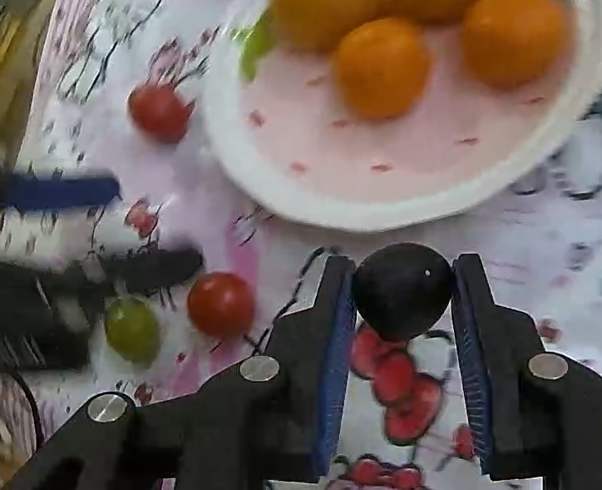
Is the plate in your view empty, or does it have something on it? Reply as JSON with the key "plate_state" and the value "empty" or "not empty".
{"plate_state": "not empty"}

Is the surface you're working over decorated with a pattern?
Yes, it is patterned.

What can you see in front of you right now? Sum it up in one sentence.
My gripper is around a dark round object over a patterned tablecloth, with a plate of orange fruit, some small red and green tomatoes, and another dark gripper-like device nearby.

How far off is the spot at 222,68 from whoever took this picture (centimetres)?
Close to 25.5 cm.

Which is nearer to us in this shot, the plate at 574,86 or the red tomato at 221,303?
The plate is closer.

